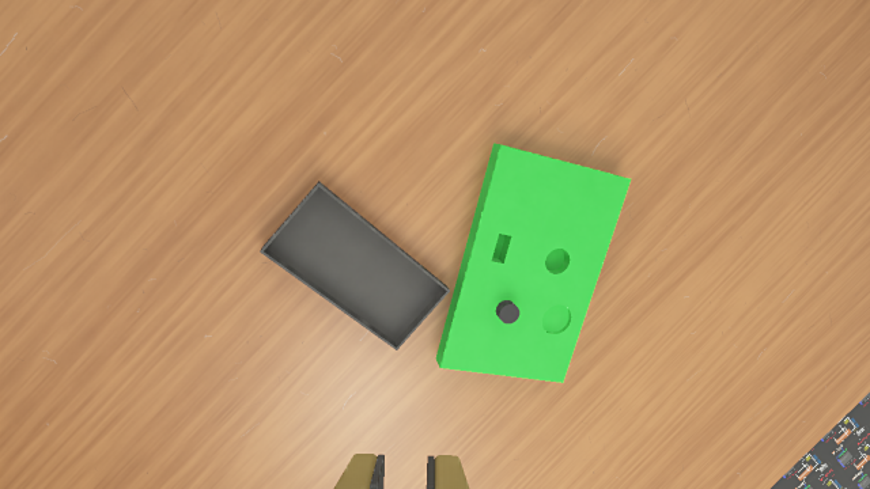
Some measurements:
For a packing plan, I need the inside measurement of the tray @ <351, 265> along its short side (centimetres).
5.0
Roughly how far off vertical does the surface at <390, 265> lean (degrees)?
90
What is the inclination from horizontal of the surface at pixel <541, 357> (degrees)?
0
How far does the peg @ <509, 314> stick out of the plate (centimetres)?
0.8
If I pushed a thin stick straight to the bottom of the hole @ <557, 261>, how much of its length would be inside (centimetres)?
0.8
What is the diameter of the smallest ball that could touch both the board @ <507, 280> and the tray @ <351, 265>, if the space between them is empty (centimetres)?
0.6
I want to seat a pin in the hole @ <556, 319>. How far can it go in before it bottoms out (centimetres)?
0.3
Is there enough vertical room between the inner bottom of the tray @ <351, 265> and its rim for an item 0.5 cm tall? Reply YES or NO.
YES
